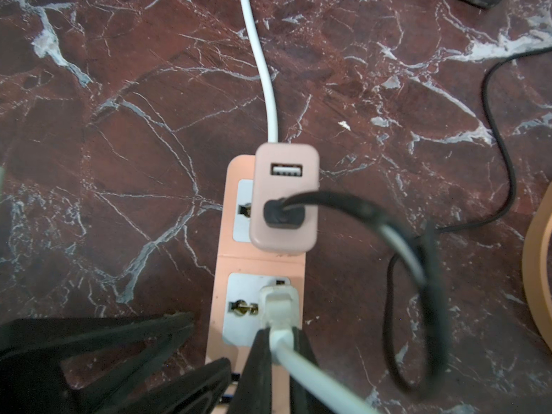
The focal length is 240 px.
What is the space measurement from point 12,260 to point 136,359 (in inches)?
4.71

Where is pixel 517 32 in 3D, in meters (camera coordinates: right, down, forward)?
(0.190, -0.127, 0.182)

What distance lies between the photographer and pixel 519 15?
7.28 inches

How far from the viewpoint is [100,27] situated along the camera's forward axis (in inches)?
7.89

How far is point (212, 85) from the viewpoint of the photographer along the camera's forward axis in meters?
0.19

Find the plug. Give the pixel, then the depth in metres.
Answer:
(279,302), 0.108 metres

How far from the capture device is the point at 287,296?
0.11 metres

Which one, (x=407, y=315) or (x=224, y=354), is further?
(x=407, y=315)

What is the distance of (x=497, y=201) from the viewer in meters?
0.16

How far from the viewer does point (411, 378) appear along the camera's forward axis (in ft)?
0.48

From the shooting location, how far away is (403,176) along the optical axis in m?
0.17

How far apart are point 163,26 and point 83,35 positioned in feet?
0.22

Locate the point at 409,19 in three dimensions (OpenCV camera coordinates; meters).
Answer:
(0.107, -0.140, 0.189)

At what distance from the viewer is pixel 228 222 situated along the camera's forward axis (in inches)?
5.43

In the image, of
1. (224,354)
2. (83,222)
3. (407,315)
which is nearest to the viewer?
(224,354)

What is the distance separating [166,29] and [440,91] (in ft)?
0.73

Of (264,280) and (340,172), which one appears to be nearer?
(264,280)

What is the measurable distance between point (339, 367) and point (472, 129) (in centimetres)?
18.0
